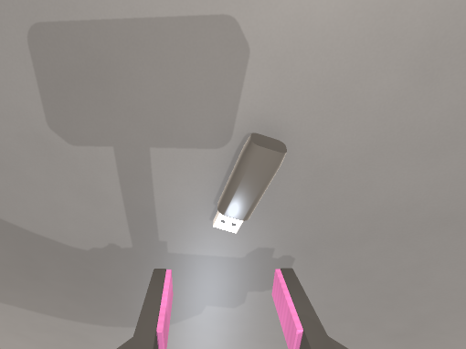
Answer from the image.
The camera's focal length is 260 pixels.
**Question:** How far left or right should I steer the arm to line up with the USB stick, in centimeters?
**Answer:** 0.8 to the right

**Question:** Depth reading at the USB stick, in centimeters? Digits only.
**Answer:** 10.2

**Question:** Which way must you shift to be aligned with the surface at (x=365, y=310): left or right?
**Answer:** right

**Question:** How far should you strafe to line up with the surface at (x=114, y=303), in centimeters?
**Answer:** 7.8 to the left

